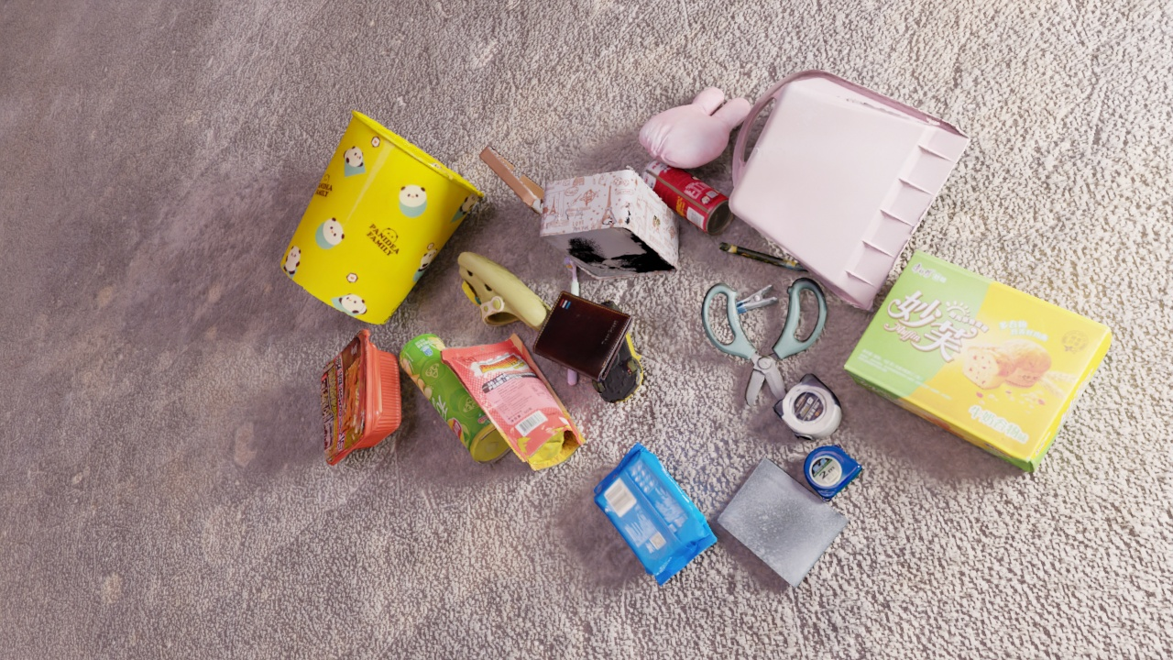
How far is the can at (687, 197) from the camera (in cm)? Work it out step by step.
Endpoints: (645, 168), (730, 222)
Physical size ≈ 13.5 cm
Apparent size = √((730 − 645)² + (222 − 168)²) = 101 px
Focal length ≈ 840 px
Depth = focal length × physical size / apparent size = 840 × 13.5 / 101 = 112.3 cm
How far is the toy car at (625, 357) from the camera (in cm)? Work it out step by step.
Endpoints: (616, 305), (604, 401)
Physical size ≈ 12.8 cm
Apparent size = √((616 − 604)² + (401 − 305)²) = 97 px
Depth = focal length × physical size / apparent size = 840 × 12.8 / 97 = 110.8 cm
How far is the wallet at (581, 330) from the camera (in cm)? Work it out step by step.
Endpoints: (547, 317), (617, 349)
Physical size ≈ 10.3 cm
Apparent size = √((617 − 547)² + (349 − 317)²) = 77 px
Depth = focal length × physical size / apparent size = 840 × 10.3 / 77 = 112.4 cm
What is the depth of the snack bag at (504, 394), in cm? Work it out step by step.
Endpoints: (476, 345), (565, 459)
Physical size ≈ 19.4 cm
Apparent size = √((565 − 476)² + (459 − 345)²) = 145 px
Depth = focal length × physical size / apparent size = 840 × 19.4 / 145 = 112.4 cm
